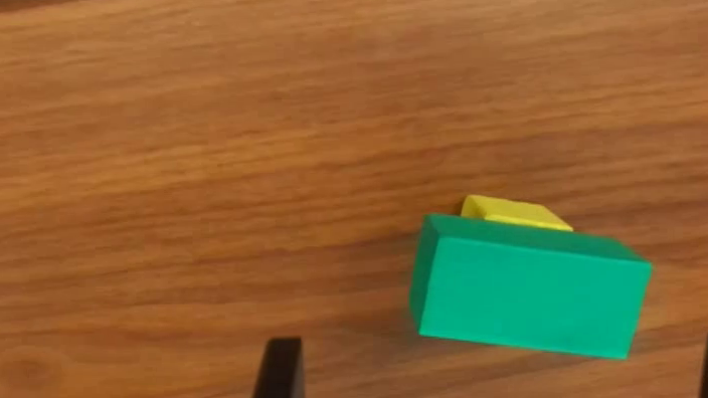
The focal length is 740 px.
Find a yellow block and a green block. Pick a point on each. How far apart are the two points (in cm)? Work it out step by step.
Yellow block: at (513, 211), depth: about 23.6 cm
Green block: at (532, 292), depth: about 20.1 cm
Offset across the image: about 2.6 cm
Depth offset = 23.6 - 20.1 = 3.5 cm
Distance = sqrt(offset across the image^2 + depth offset^2) = sqrt(2.6^2 + 3.5^2) = 4.4 cm
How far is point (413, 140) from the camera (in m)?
0.25
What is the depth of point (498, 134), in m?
0.25
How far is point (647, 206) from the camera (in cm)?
25.8
